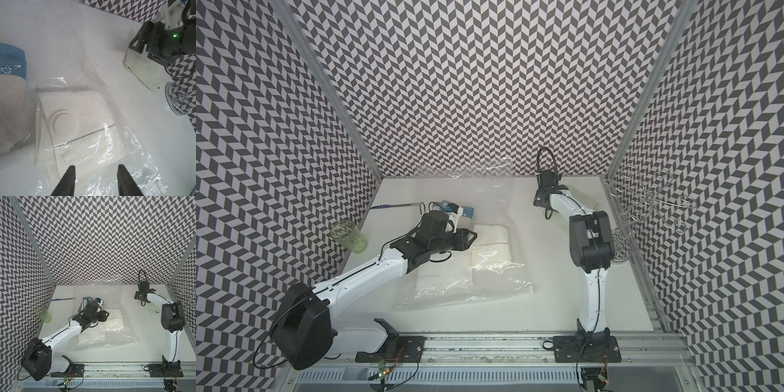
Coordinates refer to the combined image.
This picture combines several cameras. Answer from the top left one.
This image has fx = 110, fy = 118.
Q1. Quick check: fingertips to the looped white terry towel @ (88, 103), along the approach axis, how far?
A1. 15.6cm along the approach axis.

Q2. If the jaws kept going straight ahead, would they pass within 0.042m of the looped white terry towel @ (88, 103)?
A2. Yes.

